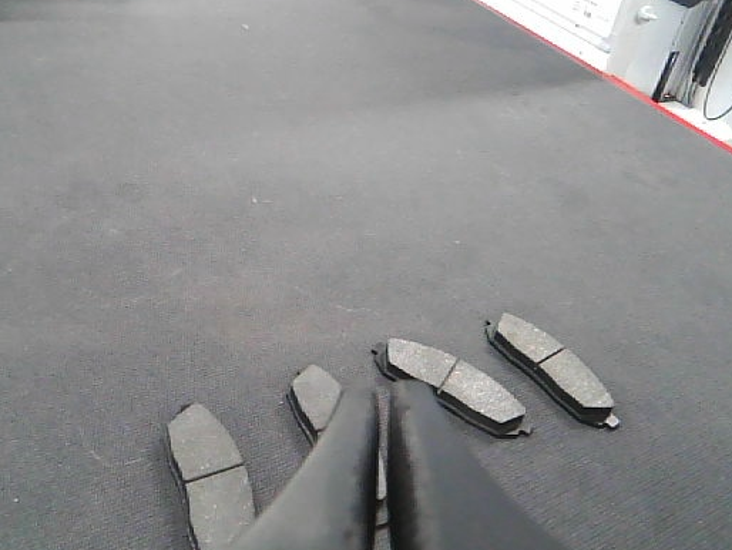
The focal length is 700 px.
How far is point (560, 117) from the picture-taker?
0.862m

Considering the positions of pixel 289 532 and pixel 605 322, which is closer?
pixel 289 532

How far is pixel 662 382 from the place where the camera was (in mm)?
512

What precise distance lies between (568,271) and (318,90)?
37.6 centimetres

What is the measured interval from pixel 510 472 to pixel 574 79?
0.705 metres

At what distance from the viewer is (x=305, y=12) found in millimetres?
1016

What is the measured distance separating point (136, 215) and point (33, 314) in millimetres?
127

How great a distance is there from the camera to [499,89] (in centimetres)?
90.4

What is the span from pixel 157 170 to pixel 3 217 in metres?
0.132

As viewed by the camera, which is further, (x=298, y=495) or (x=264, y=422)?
(x=264, y=422)

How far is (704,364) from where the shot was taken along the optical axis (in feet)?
1.754

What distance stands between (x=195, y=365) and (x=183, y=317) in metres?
0.046

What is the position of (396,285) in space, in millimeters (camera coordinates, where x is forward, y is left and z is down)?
(550, -24, 8)

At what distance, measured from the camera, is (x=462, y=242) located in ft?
2.003

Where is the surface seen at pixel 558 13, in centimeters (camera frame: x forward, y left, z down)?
(110.7, -30.7, -41.6)

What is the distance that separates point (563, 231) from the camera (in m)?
0.652

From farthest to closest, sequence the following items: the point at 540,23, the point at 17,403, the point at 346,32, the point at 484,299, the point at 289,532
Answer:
1. the point at 540,23
2. the point at 346,32
3. the point at 484,299
4. the point at 17,403
5. the point at 289,532

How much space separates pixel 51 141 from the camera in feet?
2.085

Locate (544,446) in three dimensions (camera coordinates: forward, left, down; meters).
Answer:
(0.448, -0.113, 0.109)

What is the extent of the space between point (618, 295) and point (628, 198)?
0.581ft

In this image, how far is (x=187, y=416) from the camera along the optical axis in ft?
1.341

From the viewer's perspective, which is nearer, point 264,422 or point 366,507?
point 366,507

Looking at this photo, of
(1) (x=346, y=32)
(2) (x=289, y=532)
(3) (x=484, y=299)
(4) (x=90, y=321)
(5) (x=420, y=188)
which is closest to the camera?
(2) (x=289, y=532)
